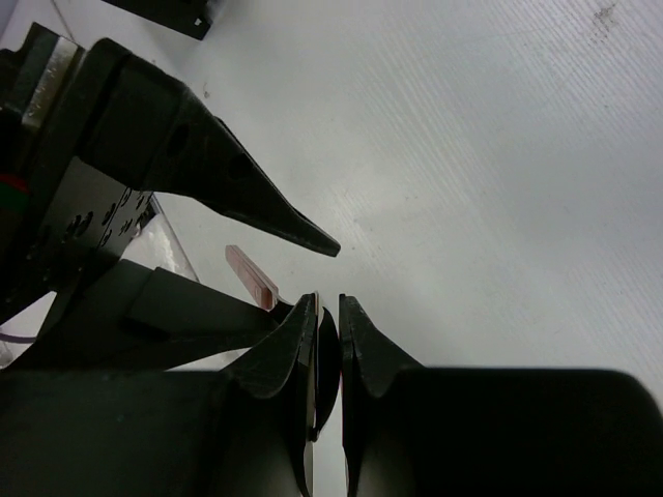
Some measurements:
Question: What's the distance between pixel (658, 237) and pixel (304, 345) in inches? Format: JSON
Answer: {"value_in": 11.1}

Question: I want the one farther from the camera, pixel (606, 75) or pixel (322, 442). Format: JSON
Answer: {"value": "pixel (322, 442)"}

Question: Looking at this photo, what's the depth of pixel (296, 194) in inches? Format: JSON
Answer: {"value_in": 15.7}

